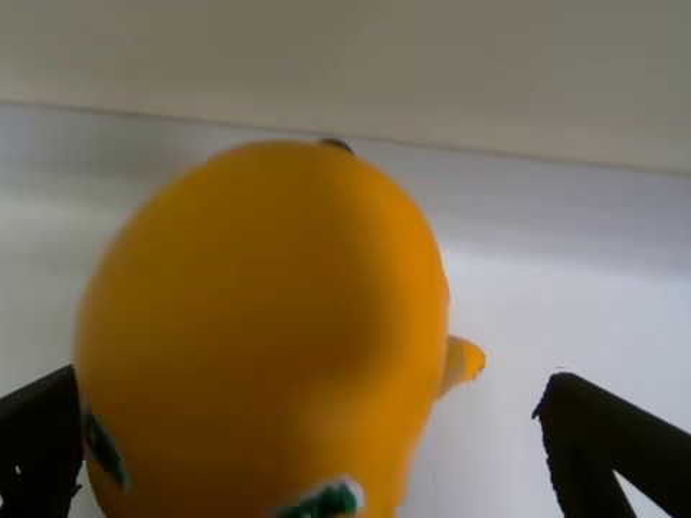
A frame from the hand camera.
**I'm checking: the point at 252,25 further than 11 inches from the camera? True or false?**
false

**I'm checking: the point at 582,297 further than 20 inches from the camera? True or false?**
false

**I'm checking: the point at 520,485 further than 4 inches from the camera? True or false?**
true

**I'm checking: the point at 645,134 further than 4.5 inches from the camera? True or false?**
true

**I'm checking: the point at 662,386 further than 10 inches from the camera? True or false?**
false

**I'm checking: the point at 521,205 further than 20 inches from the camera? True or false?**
false

